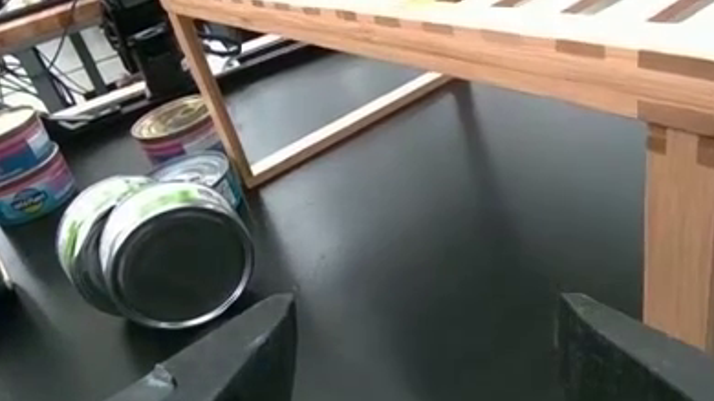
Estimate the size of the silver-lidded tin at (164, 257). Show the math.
Real span ≈ 8.2 cm
Endpoints: (104, 278), (246, 230)
Apparent span = √((246 - 104)² + (278 - 230)²) = 150 px
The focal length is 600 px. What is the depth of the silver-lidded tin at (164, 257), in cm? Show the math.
Depth = focal length · real span / apparent span = 600 · 8.2 / 150 = 32.8 cm
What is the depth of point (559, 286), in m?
0.32
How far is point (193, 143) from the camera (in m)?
0.54
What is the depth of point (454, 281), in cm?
34.7
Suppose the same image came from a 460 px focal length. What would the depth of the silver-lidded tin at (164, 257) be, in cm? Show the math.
Depth = focal length · real span / apparent span = 460 · 8.2 / 150 = 25.1 cm
